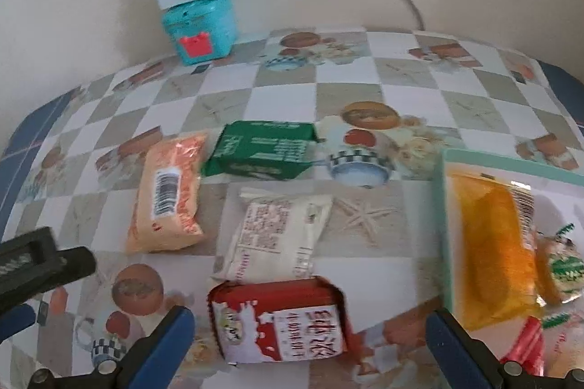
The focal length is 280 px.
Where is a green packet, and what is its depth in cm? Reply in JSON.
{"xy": [251, 147], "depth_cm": 19.3}
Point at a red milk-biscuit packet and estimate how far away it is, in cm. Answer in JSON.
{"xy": [278, 321], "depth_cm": 13.1}
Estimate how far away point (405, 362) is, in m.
0.146
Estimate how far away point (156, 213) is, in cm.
16.8
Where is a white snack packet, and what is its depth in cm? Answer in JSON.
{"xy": [275, 237], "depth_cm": 16.8}
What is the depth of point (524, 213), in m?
0.133
